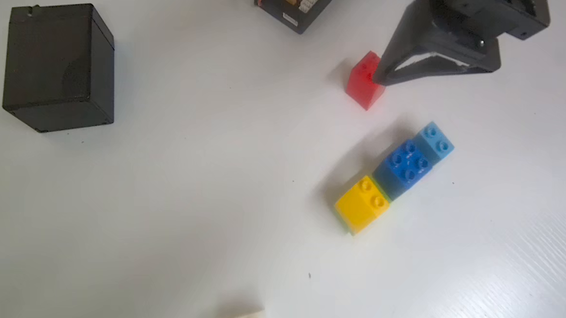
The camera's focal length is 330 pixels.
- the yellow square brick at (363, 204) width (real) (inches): 1.6
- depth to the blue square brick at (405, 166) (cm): 28.0
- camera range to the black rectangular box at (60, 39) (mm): 290
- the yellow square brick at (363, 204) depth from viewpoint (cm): 27.2
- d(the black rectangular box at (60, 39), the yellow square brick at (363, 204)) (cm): 30.2
